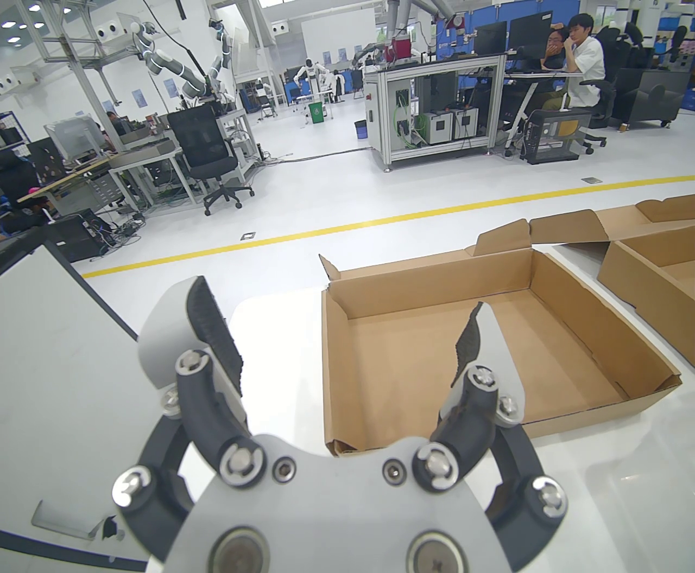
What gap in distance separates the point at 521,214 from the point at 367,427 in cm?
217.8

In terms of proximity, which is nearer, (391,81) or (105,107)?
(391,81)

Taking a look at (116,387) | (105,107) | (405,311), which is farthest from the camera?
(105,107)

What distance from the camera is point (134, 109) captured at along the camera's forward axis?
364.8 cm

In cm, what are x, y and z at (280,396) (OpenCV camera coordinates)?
(-7.7, 14.1, 34.1)

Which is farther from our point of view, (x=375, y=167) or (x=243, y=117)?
(x=243, y=117)

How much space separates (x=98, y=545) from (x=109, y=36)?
5.035 m

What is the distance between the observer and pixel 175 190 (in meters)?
3.652

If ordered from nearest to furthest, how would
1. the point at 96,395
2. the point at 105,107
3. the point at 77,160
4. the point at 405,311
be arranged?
the point at 405,311 → the point at 96,395 → the point at 77,160 → the point at 105,107

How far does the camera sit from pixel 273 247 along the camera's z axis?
6.910ft

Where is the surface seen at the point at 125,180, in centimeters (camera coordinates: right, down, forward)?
(-300.0, -154.2, 348.8)

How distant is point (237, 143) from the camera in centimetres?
342.4

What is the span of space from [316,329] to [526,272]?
338 millimetres

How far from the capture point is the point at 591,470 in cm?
21.4

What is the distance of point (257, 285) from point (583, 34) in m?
3.686

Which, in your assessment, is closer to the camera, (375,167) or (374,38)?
(375,167)

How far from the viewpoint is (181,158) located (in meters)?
3.023

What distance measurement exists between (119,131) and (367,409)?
16.667 ft

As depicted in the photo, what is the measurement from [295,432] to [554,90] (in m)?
4.066

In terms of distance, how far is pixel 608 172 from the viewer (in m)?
2.139

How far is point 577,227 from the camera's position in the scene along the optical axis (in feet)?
1.340

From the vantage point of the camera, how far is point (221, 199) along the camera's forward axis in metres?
3.234

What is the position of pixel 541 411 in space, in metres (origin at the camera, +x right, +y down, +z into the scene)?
(0.213, 0.128, 0.261)
